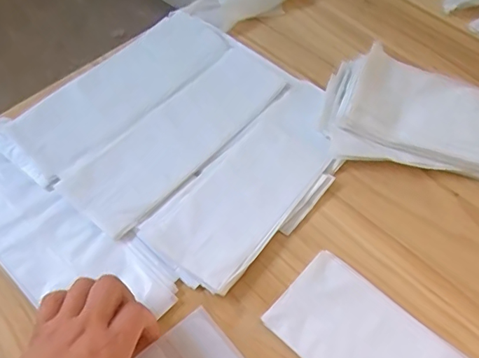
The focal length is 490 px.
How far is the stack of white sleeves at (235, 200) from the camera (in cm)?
45.9
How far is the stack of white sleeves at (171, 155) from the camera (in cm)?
48.6
